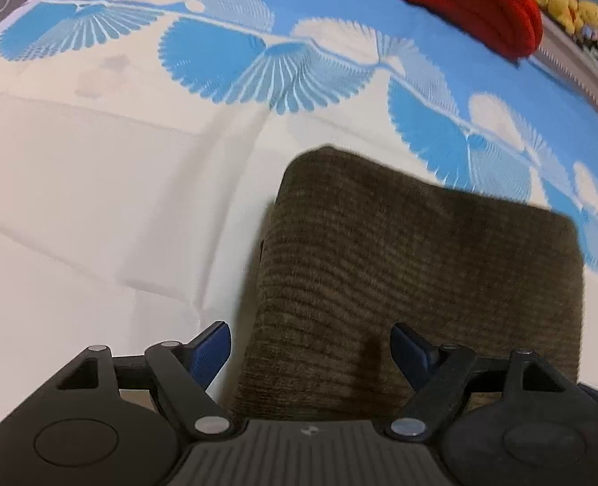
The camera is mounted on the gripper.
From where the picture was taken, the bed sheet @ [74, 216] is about 215 millimeters away.
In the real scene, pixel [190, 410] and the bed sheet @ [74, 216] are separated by 219 millimeters, point to point.
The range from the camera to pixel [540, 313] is 175 millimeters.
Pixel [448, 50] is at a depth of 536 millimeters.
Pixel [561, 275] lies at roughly 182 millimeters from the camera.
